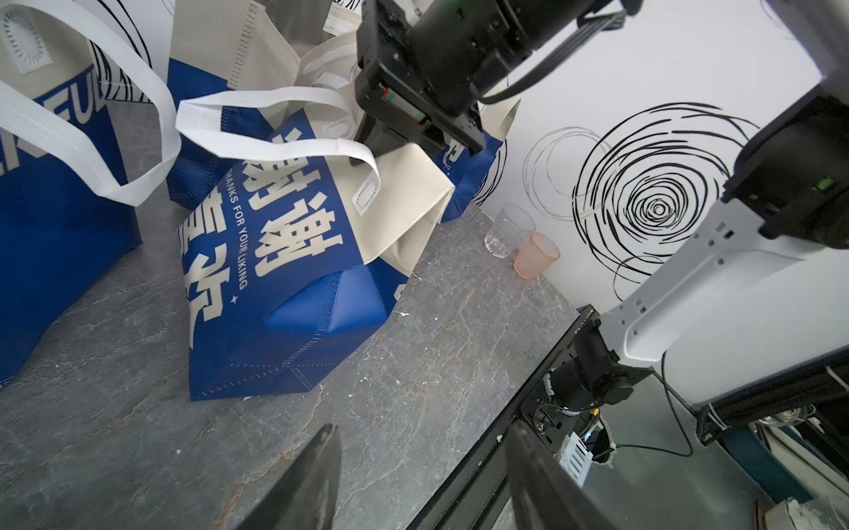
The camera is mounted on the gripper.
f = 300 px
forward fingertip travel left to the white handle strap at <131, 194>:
5 inches.
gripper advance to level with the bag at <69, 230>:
6 inches.
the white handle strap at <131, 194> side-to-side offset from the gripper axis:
7 inches left.
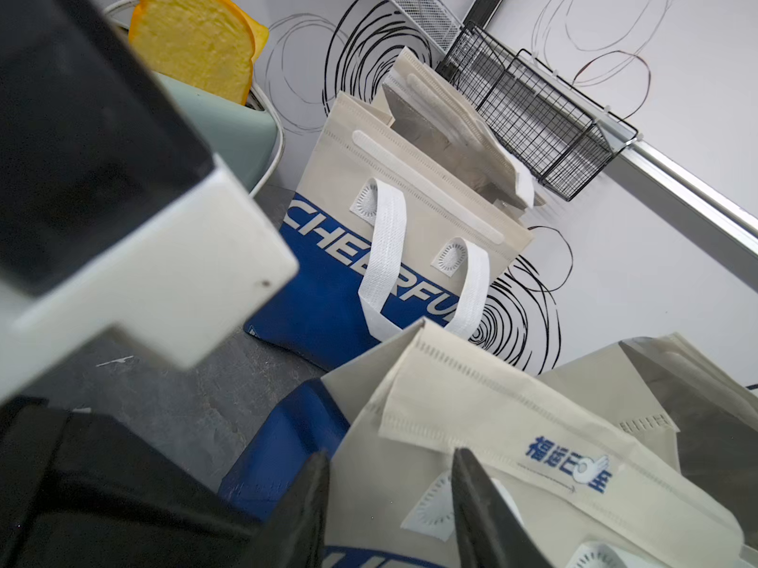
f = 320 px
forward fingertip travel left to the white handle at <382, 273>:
6 inches.
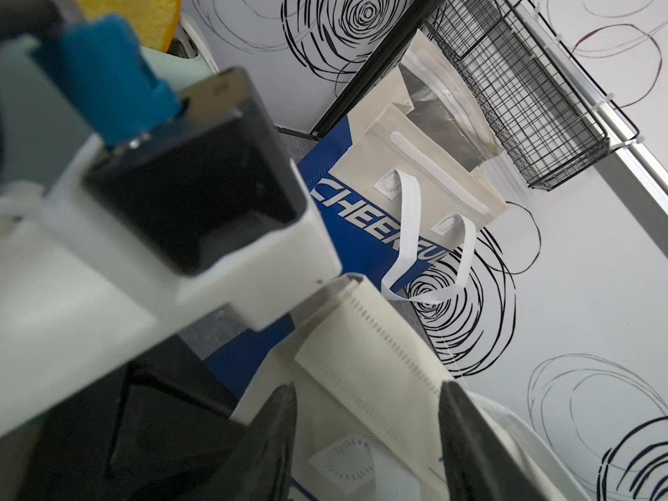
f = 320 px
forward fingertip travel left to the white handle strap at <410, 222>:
8 inches.
